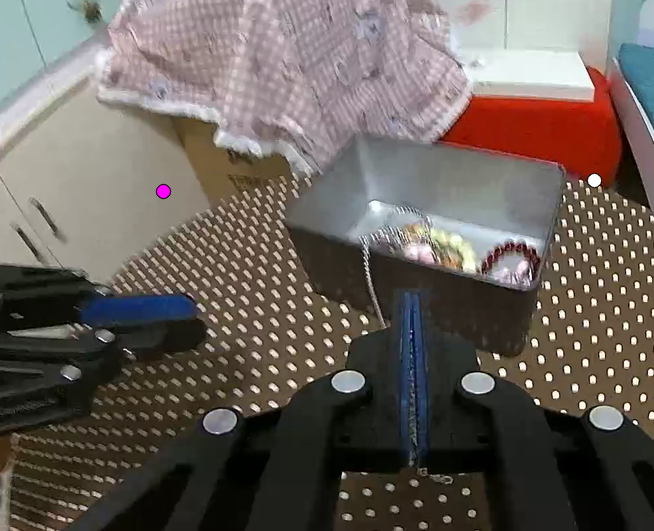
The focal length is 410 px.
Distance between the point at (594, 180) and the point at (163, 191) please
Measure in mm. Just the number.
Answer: 1322
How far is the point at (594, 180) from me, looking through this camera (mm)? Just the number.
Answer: 1093
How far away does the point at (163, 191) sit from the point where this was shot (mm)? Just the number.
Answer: 1076
